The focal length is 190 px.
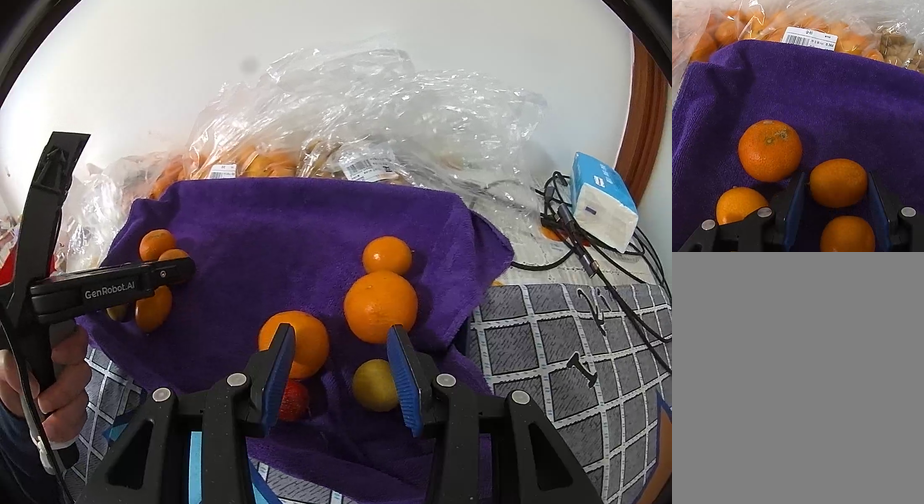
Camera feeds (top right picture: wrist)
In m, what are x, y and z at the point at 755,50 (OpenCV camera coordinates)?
(-0.041, -0.068, 0.163)

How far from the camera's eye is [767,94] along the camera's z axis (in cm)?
16.4

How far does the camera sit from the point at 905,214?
6.6 centimetres

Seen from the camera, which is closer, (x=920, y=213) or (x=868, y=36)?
(x=920, y=213)

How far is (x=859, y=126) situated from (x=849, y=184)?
0.218ft

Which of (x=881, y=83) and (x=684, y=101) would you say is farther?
(x=881, y=83)

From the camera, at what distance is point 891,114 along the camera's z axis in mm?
166

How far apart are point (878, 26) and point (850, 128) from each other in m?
0.148

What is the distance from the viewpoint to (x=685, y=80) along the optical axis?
0.118 metres

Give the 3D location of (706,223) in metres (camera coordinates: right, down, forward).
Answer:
(-0.043, 0.043, 0.072)

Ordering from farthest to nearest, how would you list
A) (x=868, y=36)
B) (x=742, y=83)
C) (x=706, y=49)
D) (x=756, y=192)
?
(x=868, y=36) > (x=706, y=49) > (x=742, y=83) > (x=756, y=192)

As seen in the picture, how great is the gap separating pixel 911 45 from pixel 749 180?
22.1cm

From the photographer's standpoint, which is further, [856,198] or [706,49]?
[706,49]

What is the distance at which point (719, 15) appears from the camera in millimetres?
194

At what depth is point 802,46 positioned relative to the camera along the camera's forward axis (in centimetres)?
16.4

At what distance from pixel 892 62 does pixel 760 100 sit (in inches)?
5.91

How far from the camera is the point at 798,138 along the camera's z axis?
124 mm

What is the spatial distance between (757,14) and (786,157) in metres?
0.168

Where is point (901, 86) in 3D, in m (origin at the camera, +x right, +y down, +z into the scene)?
(0.100, -0.039, 0.165)

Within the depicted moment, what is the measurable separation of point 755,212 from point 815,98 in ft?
0.374

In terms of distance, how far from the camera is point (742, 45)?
0.161m

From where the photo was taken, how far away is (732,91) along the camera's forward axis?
0.472 feet

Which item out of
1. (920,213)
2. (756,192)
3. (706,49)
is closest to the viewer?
(920,213)
